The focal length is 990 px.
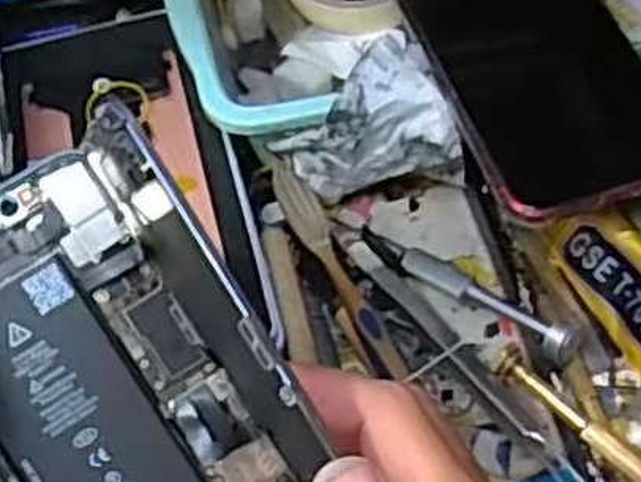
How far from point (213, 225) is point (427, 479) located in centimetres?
18.3

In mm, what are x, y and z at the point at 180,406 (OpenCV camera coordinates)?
(-42, 50, 295)

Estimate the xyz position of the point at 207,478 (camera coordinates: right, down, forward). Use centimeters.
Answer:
(-3.4, 7.2, 29.9)

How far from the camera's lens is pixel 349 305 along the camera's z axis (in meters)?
0.41

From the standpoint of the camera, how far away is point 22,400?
11.31 inches

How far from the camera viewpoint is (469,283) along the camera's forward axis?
0.41 metres

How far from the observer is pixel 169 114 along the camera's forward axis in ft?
1.41

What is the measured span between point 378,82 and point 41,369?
0.591 feet

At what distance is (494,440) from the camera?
0.39m

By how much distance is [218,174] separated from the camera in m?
0.41

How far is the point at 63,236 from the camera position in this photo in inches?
11.41

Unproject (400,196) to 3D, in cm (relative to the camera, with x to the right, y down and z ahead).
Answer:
(3.6, -2.0, 45.4)

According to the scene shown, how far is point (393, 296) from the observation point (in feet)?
1.38

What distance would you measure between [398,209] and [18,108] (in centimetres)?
17.6

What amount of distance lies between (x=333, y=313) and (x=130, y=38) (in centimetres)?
16.6

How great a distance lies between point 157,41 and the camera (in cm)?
46.1
